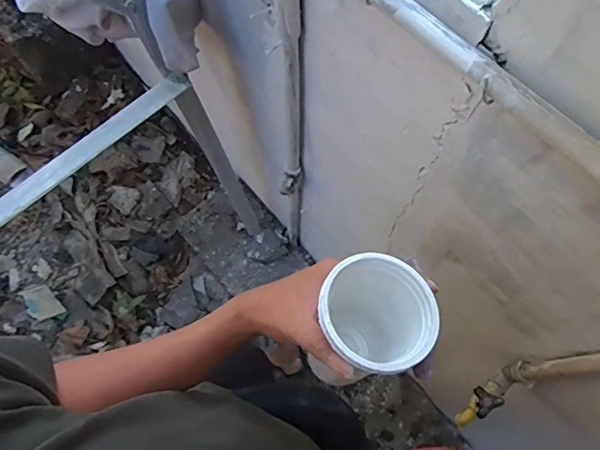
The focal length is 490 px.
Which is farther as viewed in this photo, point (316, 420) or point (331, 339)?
point (316, 420)

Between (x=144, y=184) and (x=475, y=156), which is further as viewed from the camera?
(x=144, y=184)

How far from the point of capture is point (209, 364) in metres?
0.43

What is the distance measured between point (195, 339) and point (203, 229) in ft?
3.75

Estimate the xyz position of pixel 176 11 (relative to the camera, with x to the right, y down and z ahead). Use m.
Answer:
(-0.173, -0.299, 0.701)

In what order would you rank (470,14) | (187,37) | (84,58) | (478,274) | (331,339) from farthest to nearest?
1. (84,58)
2. (187,37)
3. (478,274)
4. (470,14)
5. (331,339)

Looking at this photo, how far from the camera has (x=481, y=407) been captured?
0.75m

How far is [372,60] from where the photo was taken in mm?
540

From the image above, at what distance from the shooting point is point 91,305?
1670 mm

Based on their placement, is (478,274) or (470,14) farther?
(478,274)

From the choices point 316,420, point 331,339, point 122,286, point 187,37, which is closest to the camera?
point 331,339

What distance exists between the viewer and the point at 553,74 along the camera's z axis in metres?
0.36

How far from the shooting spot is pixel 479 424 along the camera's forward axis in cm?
147.1

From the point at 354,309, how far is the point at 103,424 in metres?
0.22

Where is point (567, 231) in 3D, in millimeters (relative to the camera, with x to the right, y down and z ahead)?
(263, 7, 468)

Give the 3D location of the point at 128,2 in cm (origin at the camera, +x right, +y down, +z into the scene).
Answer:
(-22.4, -29.3, 66.1)

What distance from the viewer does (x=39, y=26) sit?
1709mm

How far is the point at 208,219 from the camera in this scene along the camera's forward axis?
156.0cm

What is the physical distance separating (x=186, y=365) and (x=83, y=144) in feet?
1.55

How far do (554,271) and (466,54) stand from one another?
0.929 feet

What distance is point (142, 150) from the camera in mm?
1853

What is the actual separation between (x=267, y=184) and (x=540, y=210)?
2.941ft

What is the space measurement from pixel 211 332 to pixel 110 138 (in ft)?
1.53
